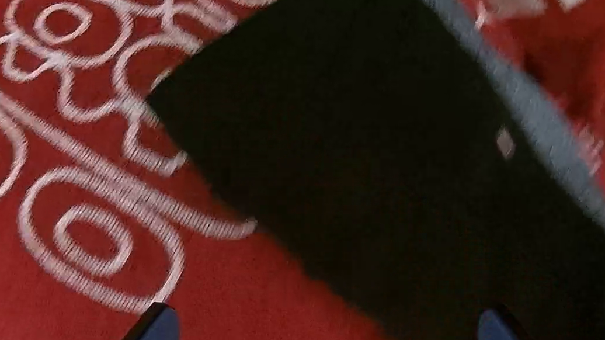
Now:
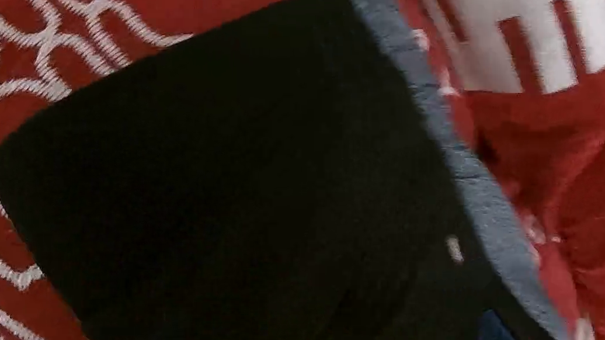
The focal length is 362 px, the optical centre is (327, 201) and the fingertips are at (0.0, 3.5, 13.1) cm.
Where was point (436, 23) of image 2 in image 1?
out of view
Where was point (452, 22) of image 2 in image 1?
out of view
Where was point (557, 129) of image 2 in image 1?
[585, 41]
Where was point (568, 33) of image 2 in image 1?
out of view
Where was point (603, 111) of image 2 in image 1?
out of view
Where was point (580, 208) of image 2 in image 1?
out of view
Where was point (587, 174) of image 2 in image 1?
out of view
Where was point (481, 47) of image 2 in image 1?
out of view
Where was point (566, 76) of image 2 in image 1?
out of view
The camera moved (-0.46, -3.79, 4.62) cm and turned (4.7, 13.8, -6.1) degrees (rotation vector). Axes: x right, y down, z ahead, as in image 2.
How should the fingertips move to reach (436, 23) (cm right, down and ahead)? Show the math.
Same point in image 1: out of view, so can't triangulate
Depth ≈ 20.8 cm
Right of the camera ≈ 7.1 cm
Down from the camera ≈ -11.6 cm
Offset = (right, down, depth) - fingertips = (7.1, -11.6, 20.8) - (0.0, 3.5, 13.1) = (7.1, -15.1, 7.7) cm
Is that point where the fingertips would close? no
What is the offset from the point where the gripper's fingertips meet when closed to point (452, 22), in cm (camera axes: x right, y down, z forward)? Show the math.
Same point in image 1: out of view, so can't triangulate
Depth ≈ 19.7 cm
Right of the camera ≈ 7.8 cm
Down from the camera ≈ -11.2 cm
Offset = (right, down, depth) - fingertips = (7.8, -11.2, 19.7) - (0.0, 3.5, 13.1) = (7.8, -14.7, 6.6) cm
Is that point where the fingertips would close? no
